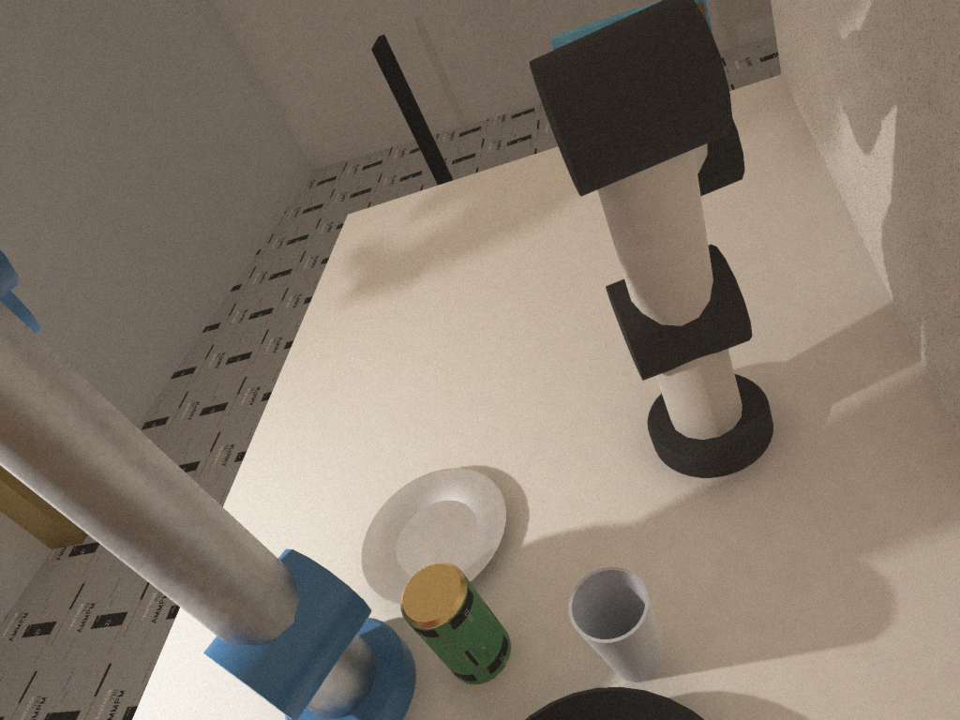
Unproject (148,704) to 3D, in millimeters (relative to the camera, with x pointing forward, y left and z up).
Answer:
(868, 388, -403)

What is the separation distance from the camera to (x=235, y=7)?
3.93 m

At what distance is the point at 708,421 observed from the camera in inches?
30.27

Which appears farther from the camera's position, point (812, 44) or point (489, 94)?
point (489, 94)

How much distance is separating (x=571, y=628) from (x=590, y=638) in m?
0.12

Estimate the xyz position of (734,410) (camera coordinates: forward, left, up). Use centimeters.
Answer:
(77.6, -26.6, -5.2)

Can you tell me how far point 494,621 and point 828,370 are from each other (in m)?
0.46

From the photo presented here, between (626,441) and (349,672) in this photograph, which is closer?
(349,672)

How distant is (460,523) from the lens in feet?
2.88

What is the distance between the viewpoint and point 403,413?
1072 mm

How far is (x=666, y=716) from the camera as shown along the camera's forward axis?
60.7 centimetres

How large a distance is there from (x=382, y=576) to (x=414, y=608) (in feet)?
0.64

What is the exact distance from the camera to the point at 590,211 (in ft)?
4.16

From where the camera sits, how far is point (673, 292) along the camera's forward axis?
0.64m

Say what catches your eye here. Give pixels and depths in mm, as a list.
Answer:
- plate (433, 529): 887 mm
- cup (613, 616): 684 mm

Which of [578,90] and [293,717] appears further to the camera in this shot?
[293,717]

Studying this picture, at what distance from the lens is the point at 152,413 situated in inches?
125.15

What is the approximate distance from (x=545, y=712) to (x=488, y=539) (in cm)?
22.5
